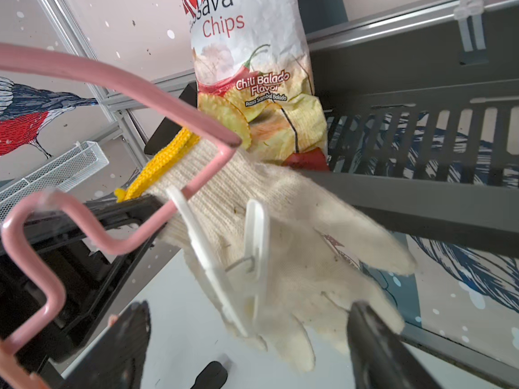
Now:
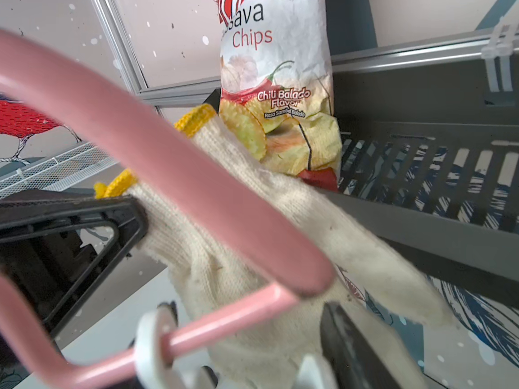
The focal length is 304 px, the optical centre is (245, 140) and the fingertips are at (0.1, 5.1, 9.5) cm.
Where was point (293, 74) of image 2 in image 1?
[271, 58]
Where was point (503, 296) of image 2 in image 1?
[503, 249]
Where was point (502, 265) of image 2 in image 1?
[495, 219]
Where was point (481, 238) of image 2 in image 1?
[472, 196]
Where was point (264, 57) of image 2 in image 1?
[238, 44]
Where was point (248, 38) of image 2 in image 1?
[219, 25]
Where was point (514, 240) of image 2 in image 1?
[505, 193]
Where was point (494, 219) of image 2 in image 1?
[482, 175]
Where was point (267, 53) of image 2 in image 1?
[241, 39]
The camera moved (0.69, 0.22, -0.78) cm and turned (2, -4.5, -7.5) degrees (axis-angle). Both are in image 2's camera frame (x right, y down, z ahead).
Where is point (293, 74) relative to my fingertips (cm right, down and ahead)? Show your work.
In image 1: (271, 58)
Lens distortion: small, but non-square pixels can throw off triangulation
Depth by eye: about 25.2 cm
Right of the camera: about 4.0 cm
Down from the camera: about -5.1 cm
Offset = (right, down, depth) - fingertips = (4.0, -5.1, 25.2) - (0.1, 5.1, 9.5) = (3.9, -10.2, 15.7) cm
Between the fingers? no
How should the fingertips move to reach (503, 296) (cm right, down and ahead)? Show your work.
In image 1: (503, 249)
Lens distortion: small
With the camera's turn undone = (503, 249) rotated by (-2, 4.5, 7.5) degrees = (532, 307)
Parallax in x = 532 - 503 = 29 px
Pixels from centre = 532 - 245 = 287 px
Depth = (focal length * move right - pixels from centre * move ahead) / parallax = (304 * 0.69 - 287 * (-0.78)) / 29 = (209.76 - (-223.86)) / 29 = 433.62 / 29 = 15.0 cm
Right of the camera: about 12.8 cm
Down from the camera: about 7.3 cm
Offset = (right, down, depth) - fingertips = (12.8, 7.3, 15.0) - (0.1, 5.1, 9.5) = (12.7, 2.2, 5.5) cm
Between the fingers? no
